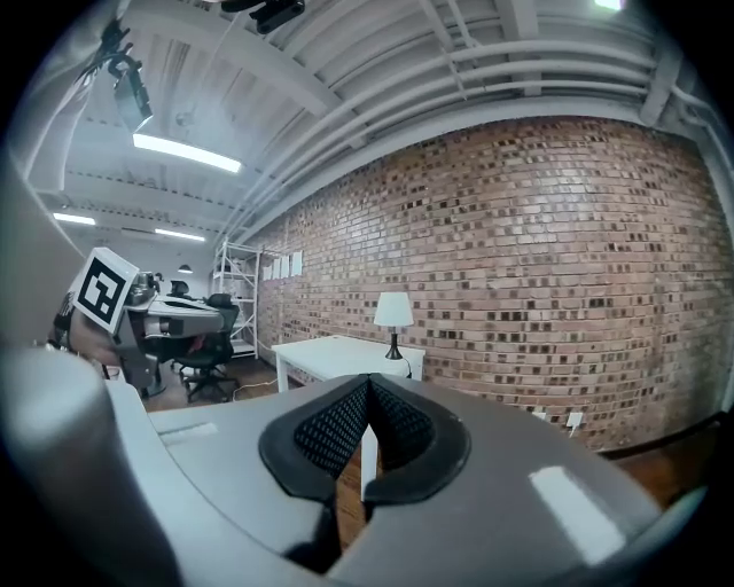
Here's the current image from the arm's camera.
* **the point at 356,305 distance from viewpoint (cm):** 142
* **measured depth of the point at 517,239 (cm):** 79
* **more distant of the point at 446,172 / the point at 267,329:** point at 267,329
